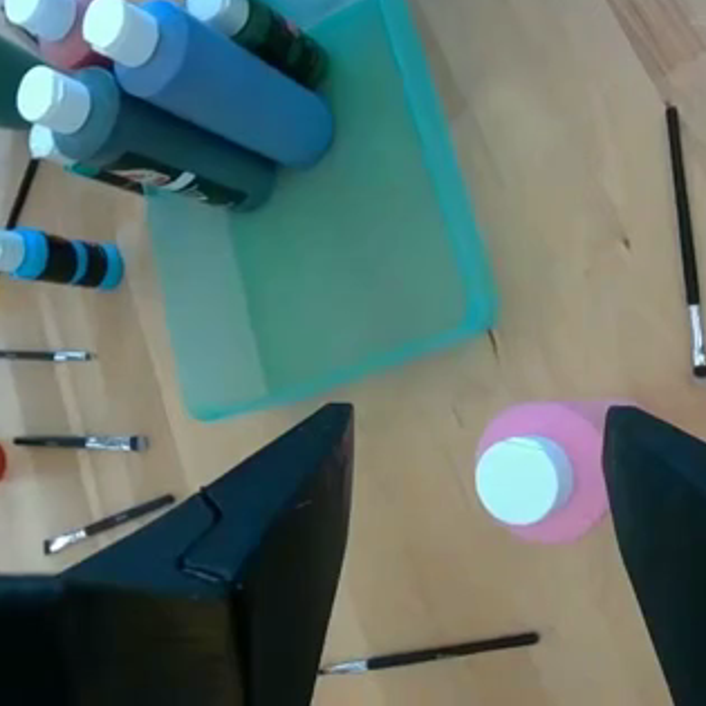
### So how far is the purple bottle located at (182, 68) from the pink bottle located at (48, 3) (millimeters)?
~79 millimeters

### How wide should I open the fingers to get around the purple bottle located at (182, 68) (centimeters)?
It measures about 4.8 centimeters.

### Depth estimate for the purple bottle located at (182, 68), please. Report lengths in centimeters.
The depth is 35.3 centimeters.

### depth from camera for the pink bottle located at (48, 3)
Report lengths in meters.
0.360 meters, roughly.

